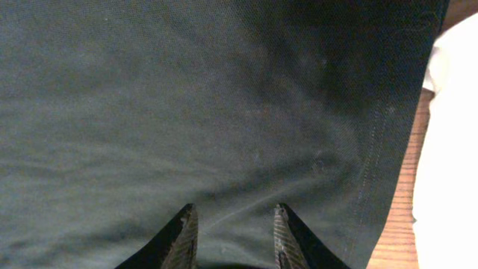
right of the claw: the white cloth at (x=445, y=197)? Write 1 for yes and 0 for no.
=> 1
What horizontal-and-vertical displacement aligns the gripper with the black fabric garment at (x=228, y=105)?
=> Left by 0.2 inches and up by 1.2 inches
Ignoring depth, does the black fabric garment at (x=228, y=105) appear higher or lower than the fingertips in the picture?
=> Higher
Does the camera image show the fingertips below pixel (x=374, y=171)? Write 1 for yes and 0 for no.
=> 1
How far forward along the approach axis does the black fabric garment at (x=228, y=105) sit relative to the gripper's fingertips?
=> 2.2 inches
